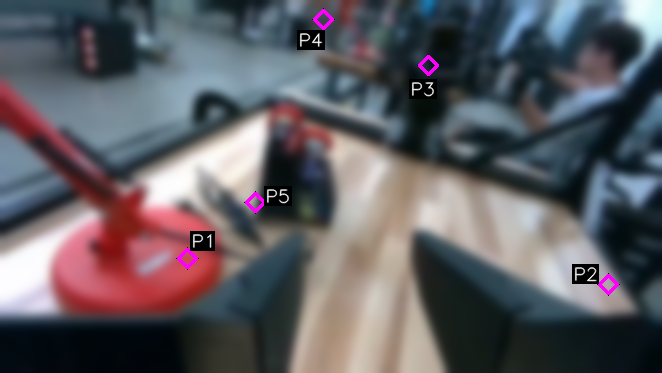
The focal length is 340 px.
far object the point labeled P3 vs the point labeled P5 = point labeled P3
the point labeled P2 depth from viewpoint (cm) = 49.6
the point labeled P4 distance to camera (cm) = 539.2
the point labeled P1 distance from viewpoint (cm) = 32.6
